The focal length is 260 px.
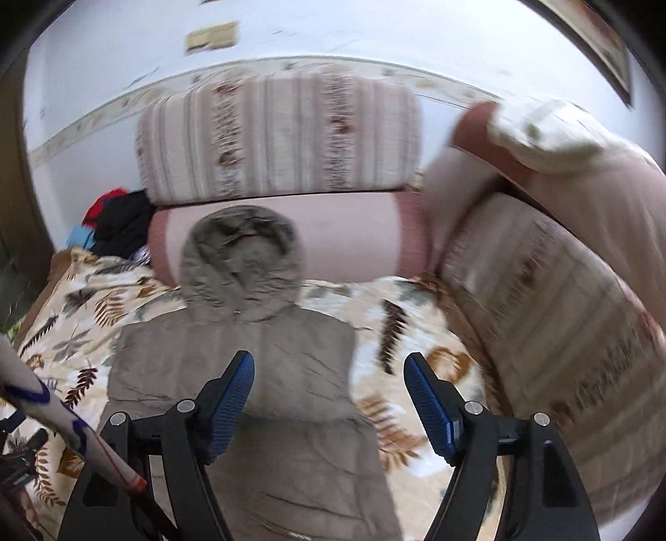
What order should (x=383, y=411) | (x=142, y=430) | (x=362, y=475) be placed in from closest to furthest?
(x=142, y=430), (x=362, y=475), (x=383, y=411)

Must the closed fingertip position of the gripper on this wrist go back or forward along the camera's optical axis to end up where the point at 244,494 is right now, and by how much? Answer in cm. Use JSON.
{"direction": "forward", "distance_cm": 12.7}

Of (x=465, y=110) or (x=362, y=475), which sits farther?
(x=465, y=110)

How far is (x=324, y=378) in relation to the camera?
15.44 inches

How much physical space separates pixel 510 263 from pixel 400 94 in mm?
488

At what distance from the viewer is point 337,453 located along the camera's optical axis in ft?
1.049

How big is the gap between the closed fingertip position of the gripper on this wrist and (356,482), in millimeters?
287

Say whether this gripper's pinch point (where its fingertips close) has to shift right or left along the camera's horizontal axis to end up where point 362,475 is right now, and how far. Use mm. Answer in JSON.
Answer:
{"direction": "right", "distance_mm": 46}

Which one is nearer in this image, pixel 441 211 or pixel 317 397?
pixel 317 397

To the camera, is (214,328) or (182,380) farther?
(214,328)

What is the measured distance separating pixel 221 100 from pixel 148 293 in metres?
0.532

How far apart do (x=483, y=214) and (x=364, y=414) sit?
20.52 inches

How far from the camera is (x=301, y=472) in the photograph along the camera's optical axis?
295mm

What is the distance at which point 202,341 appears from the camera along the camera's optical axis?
39.6cm

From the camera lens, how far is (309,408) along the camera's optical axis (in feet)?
1.182

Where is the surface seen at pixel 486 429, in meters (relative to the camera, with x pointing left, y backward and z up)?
(-0.048, -0.058, -0.044)

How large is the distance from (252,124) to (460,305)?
0.661 m

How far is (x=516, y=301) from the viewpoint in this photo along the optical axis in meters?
0.403

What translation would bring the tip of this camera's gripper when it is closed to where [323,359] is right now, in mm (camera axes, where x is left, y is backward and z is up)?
(12, -282, -86)

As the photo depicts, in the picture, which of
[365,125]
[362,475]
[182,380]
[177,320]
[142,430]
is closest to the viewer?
[142,430]

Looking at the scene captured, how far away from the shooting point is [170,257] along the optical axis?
59.1 centimetres

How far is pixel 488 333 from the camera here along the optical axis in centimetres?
47.0

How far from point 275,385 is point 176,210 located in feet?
1.743

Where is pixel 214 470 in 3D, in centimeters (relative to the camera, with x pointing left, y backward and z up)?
(17.3, -28.0, -27.6)

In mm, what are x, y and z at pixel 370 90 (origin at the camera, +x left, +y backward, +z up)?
(-100, -492, 481)

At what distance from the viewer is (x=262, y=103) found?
47.1cm

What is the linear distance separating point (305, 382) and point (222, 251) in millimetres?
336
